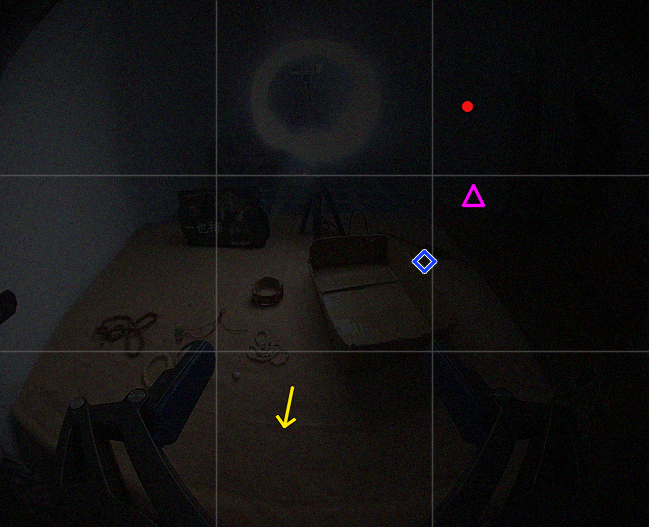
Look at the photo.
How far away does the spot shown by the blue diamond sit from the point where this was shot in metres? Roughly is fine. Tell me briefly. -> Its depth is about 0.53 m.
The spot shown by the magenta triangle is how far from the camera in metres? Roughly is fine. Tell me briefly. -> 1.77 m.
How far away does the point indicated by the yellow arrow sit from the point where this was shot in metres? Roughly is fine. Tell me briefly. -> I'd estimate 0.25 m.
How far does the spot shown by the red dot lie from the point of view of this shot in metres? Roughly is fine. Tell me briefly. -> It's roughly 1.35 m from the lens.
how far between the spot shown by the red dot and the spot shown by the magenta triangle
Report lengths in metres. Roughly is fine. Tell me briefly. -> Just about 0.77 m.
